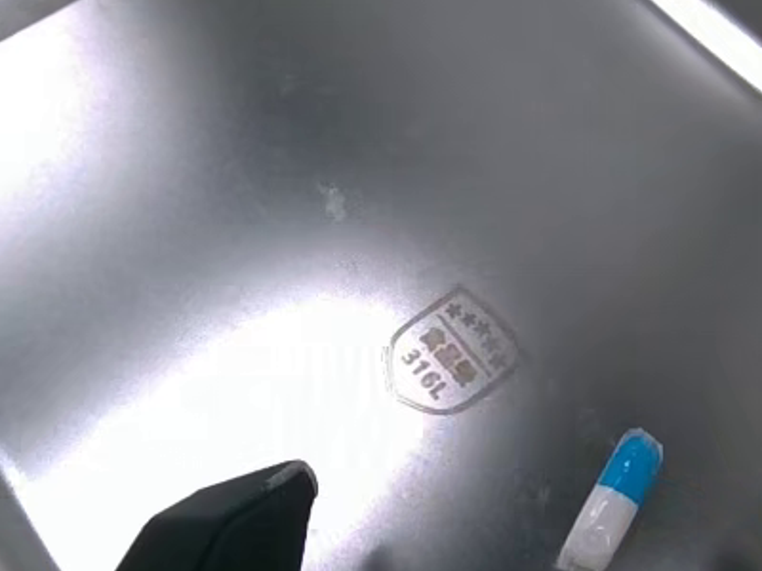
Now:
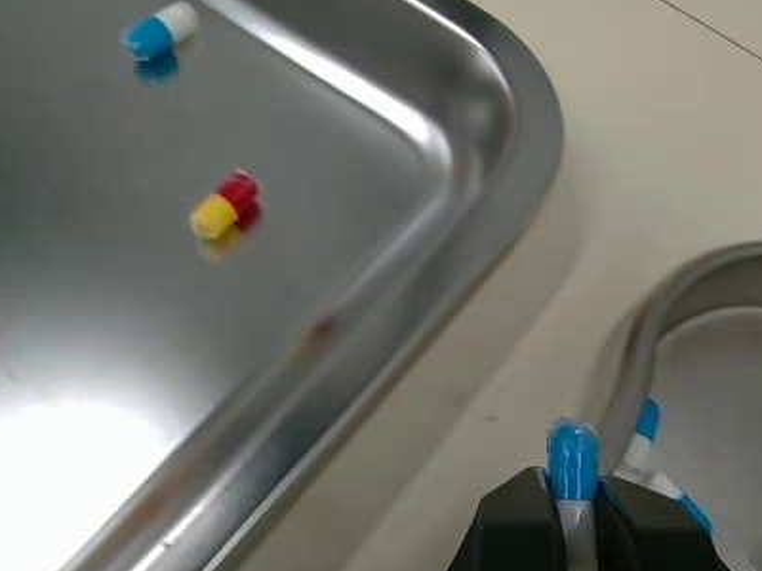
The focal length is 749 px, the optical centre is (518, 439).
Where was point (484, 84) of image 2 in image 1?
out of view
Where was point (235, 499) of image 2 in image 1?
out of view
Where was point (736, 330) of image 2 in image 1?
out of view
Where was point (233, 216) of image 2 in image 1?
out of view
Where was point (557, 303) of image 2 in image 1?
out of view
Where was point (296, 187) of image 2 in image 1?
out of view
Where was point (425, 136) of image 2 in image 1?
out of view
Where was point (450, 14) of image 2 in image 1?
out of view
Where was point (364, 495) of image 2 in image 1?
out of view
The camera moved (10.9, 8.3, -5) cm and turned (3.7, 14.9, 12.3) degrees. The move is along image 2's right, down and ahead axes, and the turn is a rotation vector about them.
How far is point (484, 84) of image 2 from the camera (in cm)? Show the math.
Match in image 1: out of view, so can't triangulate
Depth by eye ≈ 20.2 cm
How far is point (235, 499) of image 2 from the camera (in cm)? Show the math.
Match in image 1: out of view, so can't triangulate
Depth by eye ≈ 13.3 cm
